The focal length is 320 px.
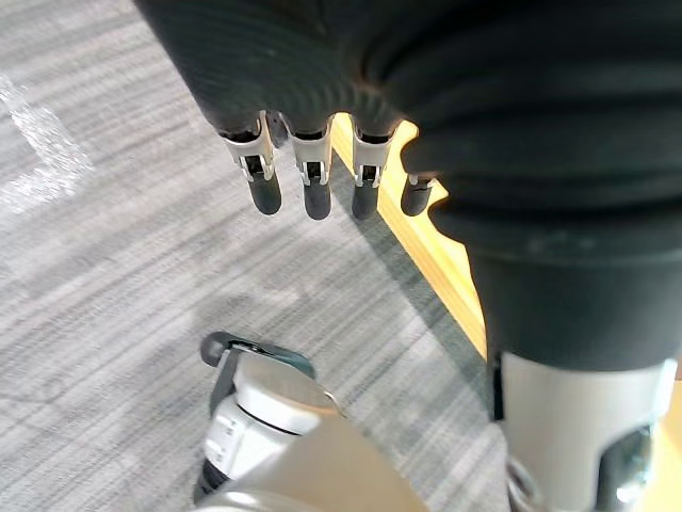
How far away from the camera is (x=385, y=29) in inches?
2.08

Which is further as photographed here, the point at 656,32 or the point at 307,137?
the point at 307,137

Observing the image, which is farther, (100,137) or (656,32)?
(100,137)

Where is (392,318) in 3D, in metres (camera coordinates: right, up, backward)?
(0.080, -0.097, -0.590)

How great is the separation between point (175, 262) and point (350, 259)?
29.2 centimetres

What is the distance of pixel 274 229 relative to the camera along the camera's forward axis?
568mm

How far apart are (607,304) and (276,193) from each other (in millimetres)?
158

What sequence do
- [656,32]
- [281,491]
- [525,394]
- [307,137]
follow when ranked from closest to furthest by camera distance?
[656,32] → [525,394] → [307,137] → [281,491]

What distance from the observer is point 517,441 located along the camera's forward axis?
2.58 inches

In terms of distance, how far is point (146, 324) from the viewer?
491mm

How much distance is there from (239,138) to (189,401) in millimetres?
480

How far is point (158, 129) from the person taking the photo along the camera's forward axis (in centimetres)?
54.8

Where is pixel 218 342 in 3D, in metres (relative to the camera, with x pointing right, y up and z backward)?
(-0.203, -0.120, -0.499)

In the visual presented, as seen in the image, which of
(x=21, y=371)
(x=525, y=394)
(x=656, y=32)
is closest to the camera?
(x=656, y=32)

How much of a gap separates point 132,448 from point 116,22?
0.705m

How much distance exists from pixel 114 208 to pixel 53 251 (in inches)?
4.06

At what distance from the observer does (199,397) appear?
487 mm

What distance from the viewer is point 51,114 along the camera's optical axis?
50.9cm

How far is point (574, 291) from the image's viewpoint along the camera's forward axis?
4.9 centimetres

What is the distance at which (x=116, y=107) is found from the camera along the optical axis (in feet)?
1.762

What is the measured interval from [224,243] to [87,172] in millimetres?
235

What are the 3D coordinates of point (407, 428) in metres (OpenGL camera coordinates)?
(0.101, -0.280, -0.553)
